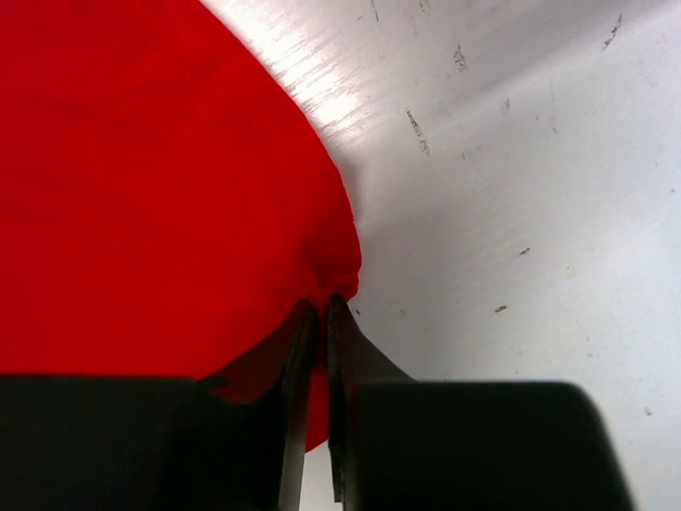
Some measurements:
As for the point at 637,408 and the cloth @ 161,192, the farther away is the point at 637,408.
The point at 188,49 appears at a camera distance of 124 millimetres.
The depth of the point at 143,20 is 122 millimetres.
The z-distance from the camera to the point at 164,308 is 149 millimetres.
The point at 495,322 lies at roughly 150 millimetres from the camera.
